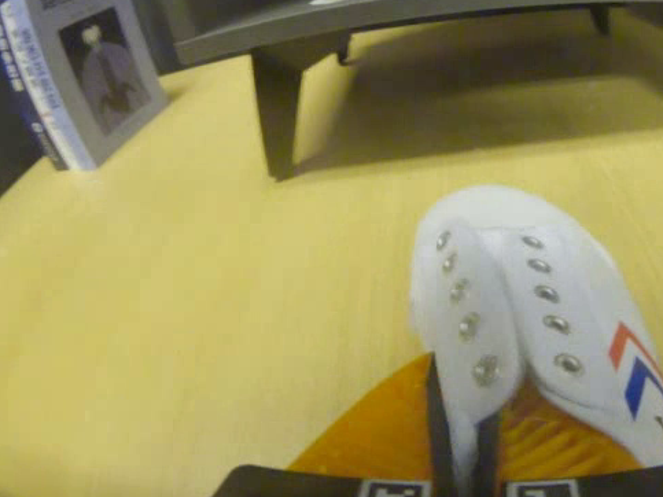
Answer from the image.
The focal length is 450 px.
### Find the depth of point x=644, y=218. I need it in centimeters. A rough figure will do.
Its depth is about 20 centimeters.

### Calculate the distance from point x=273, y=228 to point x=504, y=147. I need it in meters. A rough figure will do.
Somewhere around 0.17 meters.

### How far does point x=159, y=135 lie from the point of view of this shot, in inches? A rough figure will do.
That's 19 inches.

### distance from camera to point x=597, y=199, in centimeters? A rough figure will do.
Point x=597, y=199 sits about 23 centimeters away.

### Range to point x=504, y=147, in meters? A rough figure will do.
Roughly 0.29 meters.

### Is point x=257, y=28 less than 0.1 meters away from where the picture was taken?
No.

